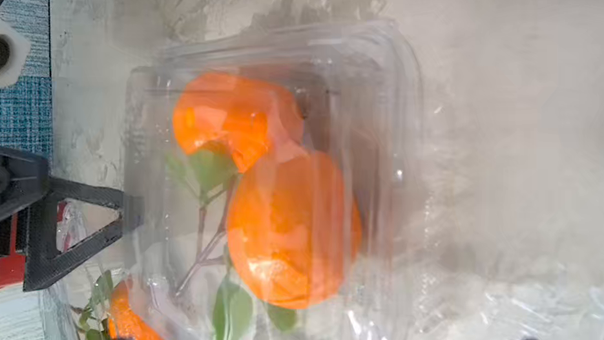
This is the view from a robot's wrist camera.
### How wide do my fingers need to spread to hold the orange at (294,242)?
About 60 mm, judging by the image.

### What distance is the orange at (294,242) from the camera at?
It's 184 mm away.

